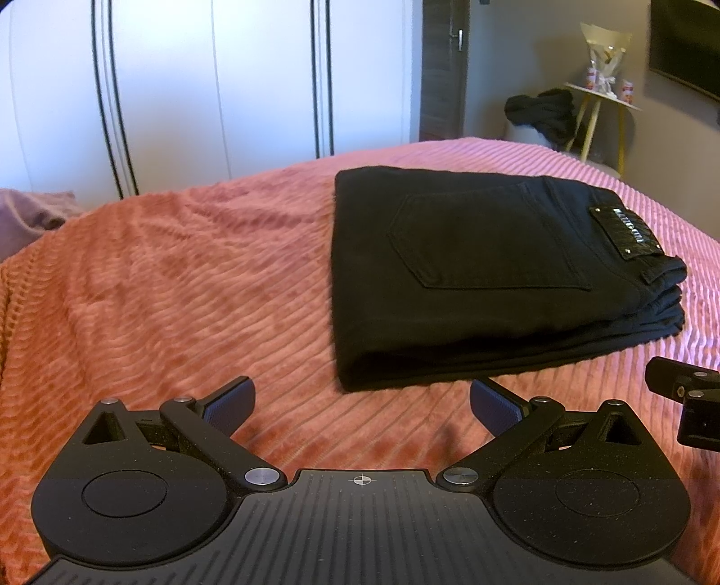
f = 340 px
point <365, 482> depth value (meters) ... 0.06
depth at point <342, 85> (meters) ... 1.10
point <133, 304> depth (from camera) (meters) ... 0.26
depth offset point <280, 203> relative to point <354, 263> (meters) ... 0.15
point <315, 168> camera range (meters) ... 0.51
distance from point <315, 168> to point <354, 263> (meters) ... 0.32
